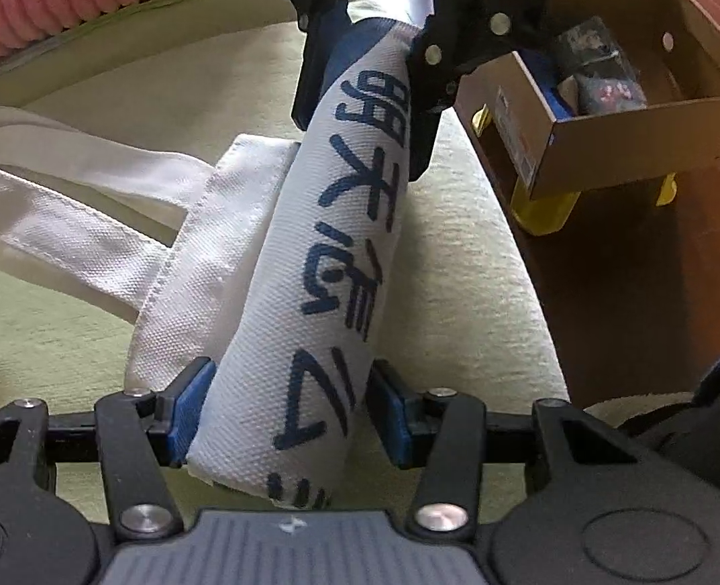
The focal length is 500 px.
Q1. Depth to pixel <628, 375>, please. Give it in cm.
A1. I'd estimate 60.3 centimeters.

Q2. Depth to pixel <26, 353>, please. Give it in cm.
A2. I'd estimate 18.7 centimeters.

Q3. Depth to pixel <436, 118>, please. Give it in cm.
A3. I'd estimate 17.8 centimeters.

